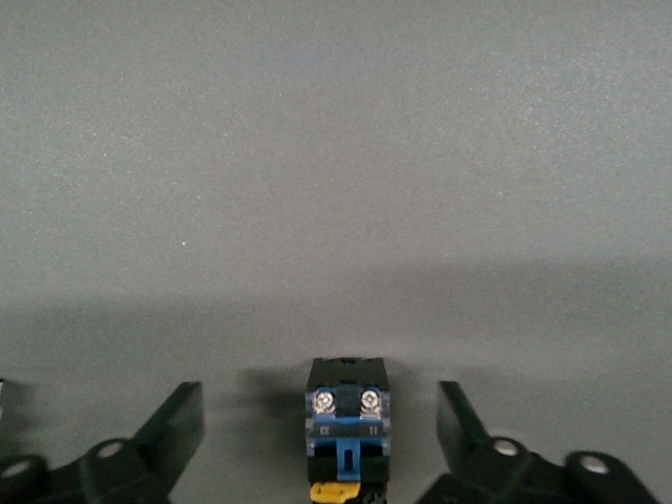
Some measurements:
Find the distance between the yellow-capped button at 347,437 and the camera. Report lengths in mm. I'd estimate 142mm.
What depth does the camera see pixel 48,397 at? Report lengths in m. Maybe 0.176m.
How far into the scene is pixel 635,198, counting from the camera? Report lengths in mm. Its depth is about 168mm.
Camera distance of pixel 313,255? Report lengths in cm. Maybe 17.0cm.
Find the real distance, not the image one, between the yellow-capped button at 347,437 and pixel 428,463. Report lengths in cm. It's about 5.9cm.
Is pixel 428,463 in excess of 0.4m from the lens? no
